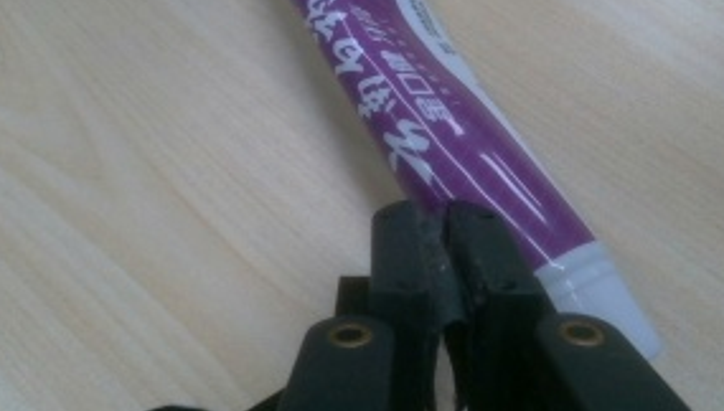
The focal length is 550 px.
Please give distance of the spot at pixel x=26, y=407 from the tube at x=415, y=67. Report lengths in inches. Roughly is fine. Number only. 4
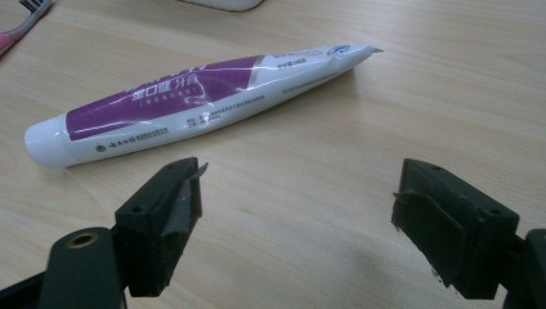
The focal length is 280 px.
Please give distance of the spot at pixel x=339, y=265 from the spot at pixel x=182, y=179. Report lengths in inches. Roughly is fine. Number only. 3
